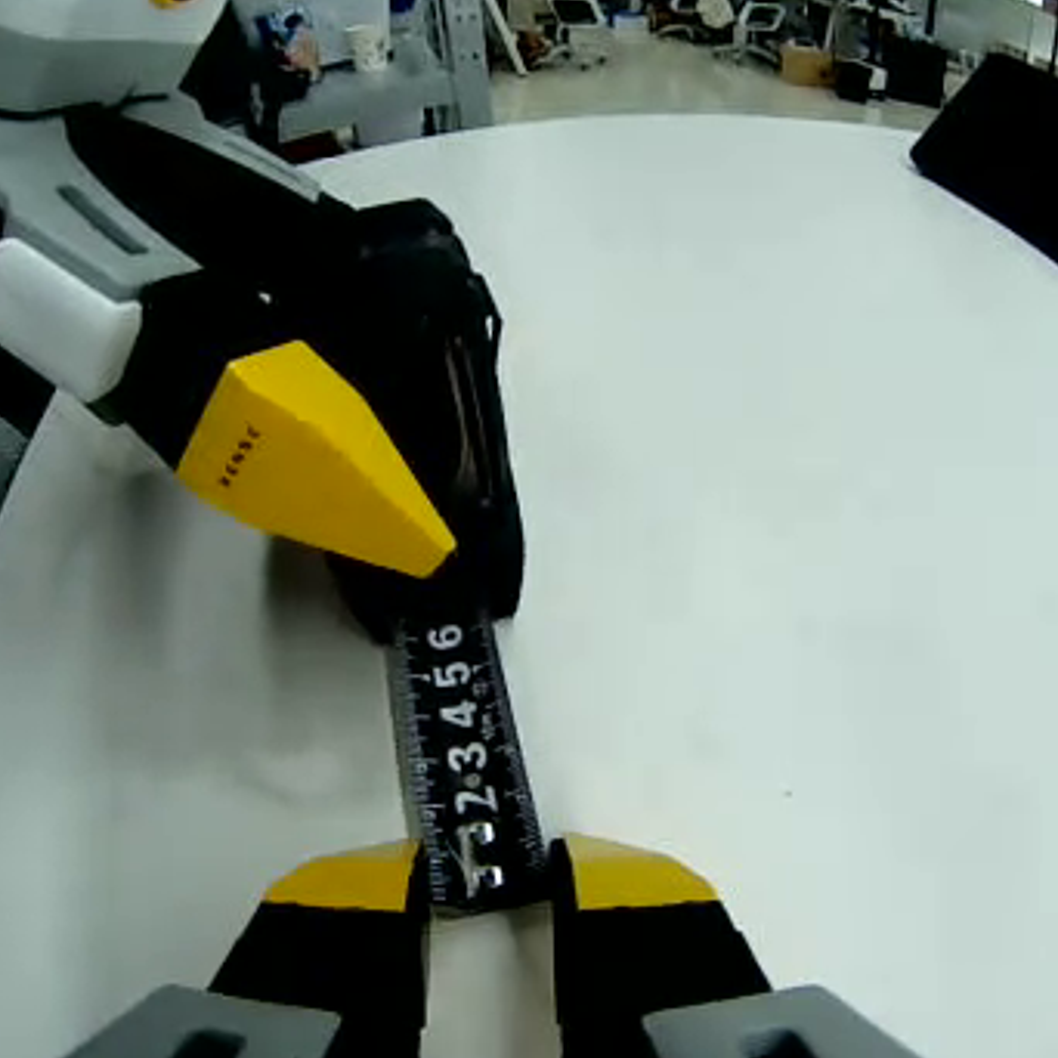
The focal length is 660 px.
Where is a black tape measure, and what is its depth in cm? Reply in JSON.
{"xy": [450, 688], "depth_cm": 13.5}
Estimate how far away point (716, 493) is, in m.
0.176
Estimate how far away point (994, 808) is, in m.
0.107
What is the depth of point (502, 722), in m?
0.129
